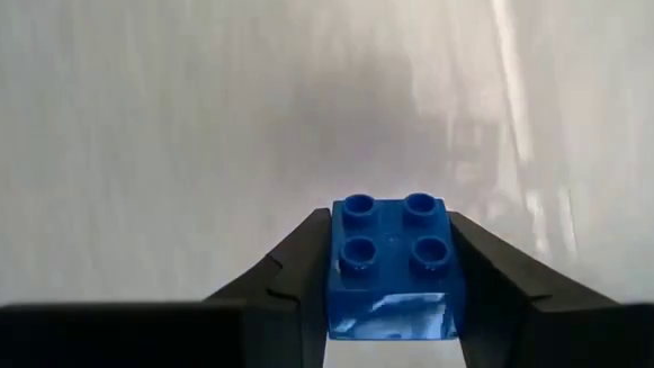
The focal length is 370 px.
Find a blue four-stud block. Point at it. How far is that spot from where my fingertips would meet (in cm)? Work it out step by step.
Where the fingertips would meet: at (391, 228), depth ≈ 10.9 cm
Blue four-stud block: at (391, 267), depth ≈ 8.1 cm
Forward = object depth − fingertip depth = 8.1 − 10.9 = -2.8 cm
Right of the fingertips ≈ -0.3 cm
Down from the fingertips ≈ 0.4 cm
Total distance = √(forward² + right² + down²) = √((-2.8)² + (-0.3)² + 0.4²) = 2.8 cm
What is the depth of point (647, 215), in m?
0.155
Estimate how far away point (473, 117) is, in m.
0.153
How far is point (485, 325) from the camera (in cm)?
7.7
